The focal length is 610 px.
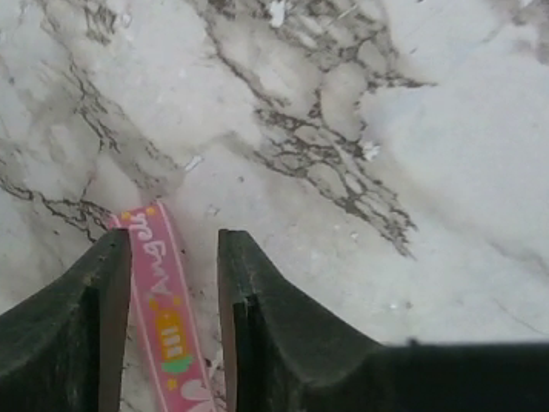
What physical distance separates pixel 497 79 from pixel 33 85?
156mm

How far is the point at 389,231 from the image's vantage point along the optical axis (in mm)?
210

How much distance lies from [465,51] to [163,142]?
0.350ft

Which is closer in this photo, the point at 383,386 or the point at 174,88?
the point at 383,386

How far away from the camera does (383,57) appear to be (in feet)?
0.677

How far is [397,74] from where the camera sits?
0.207 metres

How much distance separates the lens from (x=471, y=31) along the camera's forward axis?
0.691ft

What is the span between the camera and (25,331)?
82mm

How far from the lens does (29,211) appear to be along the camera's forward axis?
0.190 metres

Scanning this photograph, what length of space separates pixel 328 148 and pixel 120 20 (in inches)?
3.18

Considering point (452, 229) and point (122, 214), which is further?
point (452, 229)

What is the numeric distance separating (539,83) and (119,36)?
0.143 m

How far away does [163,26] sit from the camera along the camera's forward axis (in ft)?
0.635

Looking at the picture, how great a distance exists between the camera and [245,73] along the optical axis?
0.652 feet

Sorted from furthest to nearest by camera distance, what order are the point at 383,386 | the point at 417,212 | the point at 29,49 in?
the point at 417,212 → the point at 29,49 → the point at 383,386

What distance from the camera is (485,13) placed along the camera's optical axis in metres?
0.211

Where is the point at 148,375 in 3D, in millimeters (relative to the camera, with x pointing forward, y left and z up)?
(200, 42, -56)

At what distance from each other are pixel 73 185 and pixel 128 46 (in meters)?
0.049

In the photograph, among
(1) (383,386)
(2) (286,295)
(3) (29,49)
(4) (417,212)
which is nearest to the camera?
(1) (383,386)

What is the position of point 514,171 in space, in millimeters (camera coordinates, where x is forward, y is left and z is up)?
(216, -81, 12)

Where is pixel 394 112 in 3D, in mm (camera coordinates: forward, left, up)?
(208, -40, 32)

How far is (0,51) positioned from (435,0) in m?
0.146

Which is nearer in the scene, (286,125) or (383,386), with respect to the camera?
(383,386)
